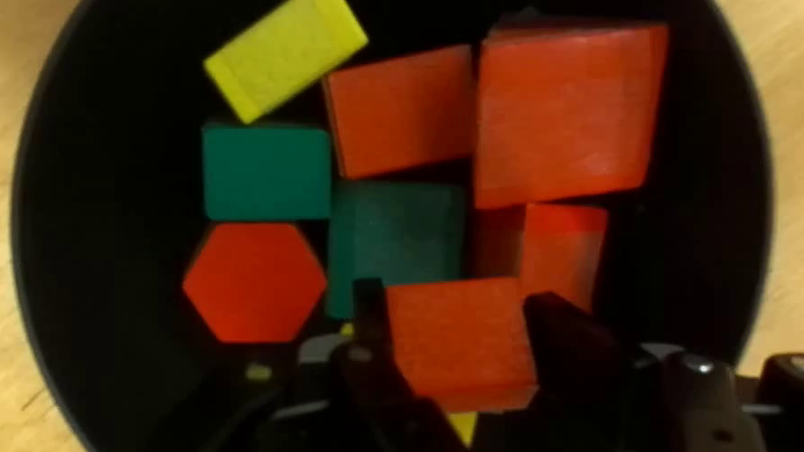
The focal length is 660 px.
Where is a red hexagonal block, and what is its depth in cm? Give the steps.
Location: (255, 284)
Opposite edges: (182, 283), (325, 283)
Span in pixels = 325 - 182 = 143 px
True span ~ 3.8 cm
Depth = focal length * true span / span in pixels = 660 * 3.8 / 143 = 17.5 cm
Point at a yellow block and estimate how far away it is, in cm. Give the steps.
Location: (288, 48)
Opposite edges: (223, 95), (348, 7)
Span in pixels = sqrt((348 - 223)**2 + (95 - 7)**2) = 153 px
True span ~ 3.7 cm
Depth = focal length * true span / span in pixels = 660 * 3.7 / 153 = 16.0 cm
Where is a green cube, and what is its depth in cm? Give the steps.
Location: (399, 231)
Opposite edges: (328, 248), (462, 255)
Span in pixels = sqrt((462 - 328)**2 + (255 - 248)**2) = 134 px
True span ~ 3.7 cm
Depth = focal length * true span / span in pixels = 660 * 3.7 / 134 = 18.2 cm
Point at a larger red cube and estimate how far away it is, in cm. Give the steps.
Location: (567, 113)
Opposite edges: (567, 198), (574, 23)
Span in pixels = sqrt((574 - 567)**2 + (198 - 23)**2) = 175 px
True span ~ 4.1 cm
Depth = focal length * true span / span in pixels = 660 * 4.1 / 175 = 15.5 cm
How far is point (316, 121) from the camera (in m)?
0.17
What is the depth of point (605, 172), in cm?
16.6
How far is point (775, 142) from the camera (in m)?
0.21
